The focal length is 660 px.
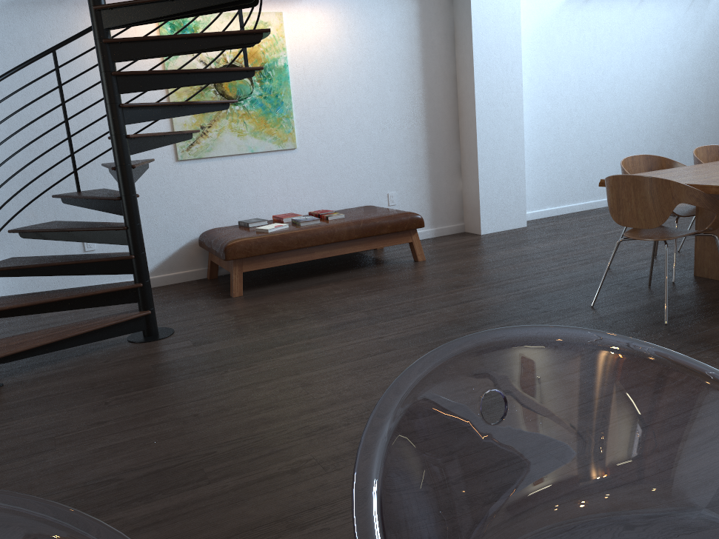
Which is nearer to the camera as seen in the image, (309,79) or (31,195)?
(31,195)

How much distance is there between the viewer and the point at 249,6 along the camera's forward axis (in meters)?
3.94

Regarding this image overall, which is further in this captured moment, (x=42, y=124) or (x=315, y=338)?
(x=42, y=124)

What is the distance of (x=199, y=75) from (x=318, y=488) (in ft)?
9.57

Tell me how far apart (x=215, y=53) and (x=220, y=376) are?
10.7 ft

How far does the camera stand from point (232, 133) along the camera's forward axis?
5.81 metres

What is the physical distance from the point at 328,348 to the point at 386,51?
3.65 m

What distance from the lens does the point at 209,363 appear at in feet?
12.2

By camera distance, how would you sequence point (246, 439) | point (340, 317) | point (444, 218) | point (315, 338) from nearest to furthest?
point (246, 439) < point (315, 338) < point (340, 317) < point (444, 218)

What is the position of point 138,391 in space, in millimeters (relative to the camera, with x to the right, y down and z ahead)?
(-1141, 630, 3391)

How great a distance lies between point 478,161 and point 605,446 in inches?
241

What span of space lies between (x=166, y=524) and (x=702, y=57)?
858 centimetres

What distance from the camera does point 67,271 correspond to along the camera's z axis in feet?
13.8

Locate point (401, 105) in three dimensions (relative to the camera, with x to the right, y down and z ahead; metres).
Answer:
(0.42, -1.63, 6.52)

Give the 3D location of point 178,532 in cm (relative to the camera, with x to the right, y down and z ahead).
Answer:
(-60, 86, 215)

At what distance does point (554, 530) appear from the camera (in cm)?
73

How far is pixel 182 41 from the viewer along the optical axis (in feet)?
13.1

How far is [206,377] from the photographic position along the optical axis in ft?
11.5

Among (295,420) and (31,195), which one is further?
(31,195)

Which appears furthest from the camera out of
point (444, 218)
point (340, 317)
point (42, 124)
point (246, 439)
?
point (444, 218)

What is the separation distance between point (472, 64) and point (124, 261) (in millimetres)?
3994

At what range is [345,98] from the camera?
624 centimetres

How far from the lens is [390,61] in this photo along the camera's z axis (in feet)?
21.0
